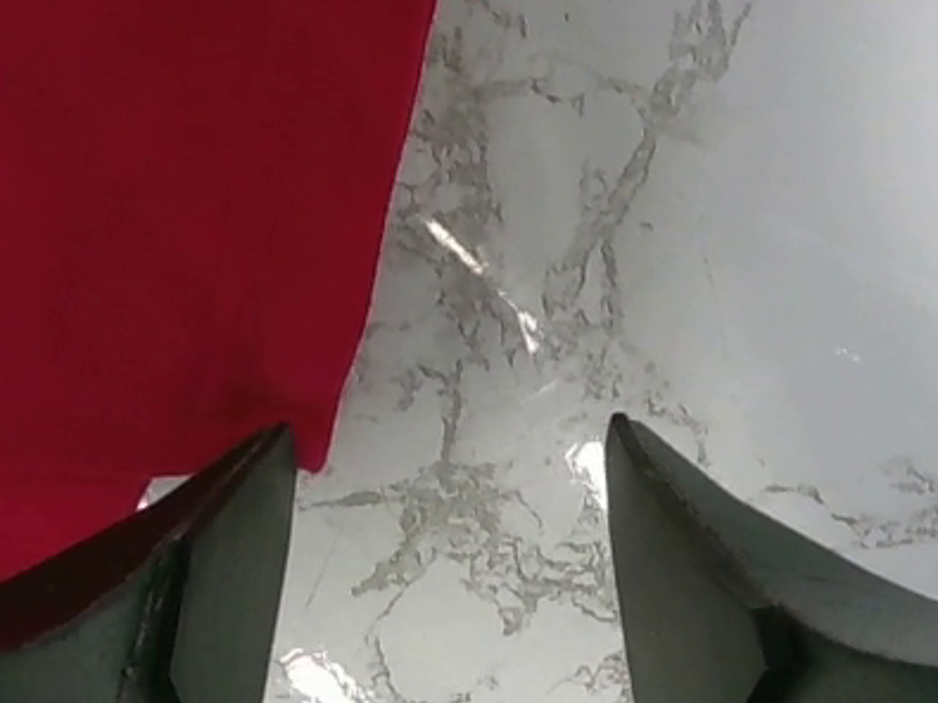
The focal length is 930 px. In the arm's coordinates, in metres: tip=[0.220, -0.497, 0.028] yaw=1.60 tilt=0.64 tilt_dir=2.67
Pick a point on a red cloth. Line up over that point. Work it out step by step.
Red cloth: at (53, 41)
Spot straight below the gripper: (419, 415)
Gap right in the image ≈ -0.051 m
Gap up in the image ≈ 0.064 m
Image right, in the arm's axes = (cos(yaw), sin(yaw)) = (cos(1.60), sin(1.60)) = (-0.029, 1.000)
Image up, in the arm's axes = (-sin(yaw), cos(yaw)) = (-1.000, -0.029)
Move = gap right × image right + gap up × image up = -0.051 × (-0.029, 1.000) + 0.064 × (-1.000, -0.029) = (-0.063, -0.053) m
Target = tip + move = (0.220, -0.497) + (-0.063, -0.053) = (0.157, -0.550) m
Length of the move = √((-0.063)² + (-0.053)²) = 0.082 m
Lined up before the move (within 0.02 m)? 0.082 ≥ 0.02, so no
